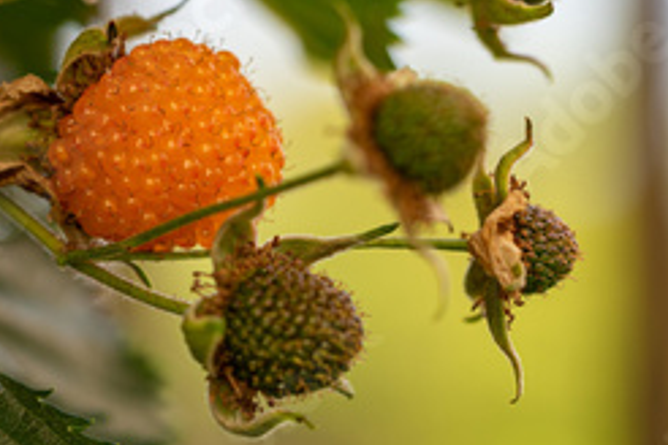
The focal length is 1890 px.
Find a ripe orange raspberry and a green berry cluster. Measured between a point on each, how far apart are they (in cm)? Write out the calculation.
Ripe orange raspberry: at (164, 145), depth ≈ 15.7 cm
Green berry cluster: at (286, 326), depth ≈ 15.0 cm
Offset across the image ≈ 1.7 cm
Depth offset = 15.7 − 15.0 = 0.7 cm
Distance = √(offset across the image² + depth offset²) = √(1.7² + 0.7²) = 1.8 cm
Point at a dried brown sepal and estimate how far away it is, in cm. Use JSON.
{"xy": [9, 134], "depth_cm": 16.2}
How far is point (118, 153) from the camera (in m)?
0.16
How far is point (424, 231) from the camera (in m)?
0.15
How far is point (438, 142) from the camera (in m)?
0.14
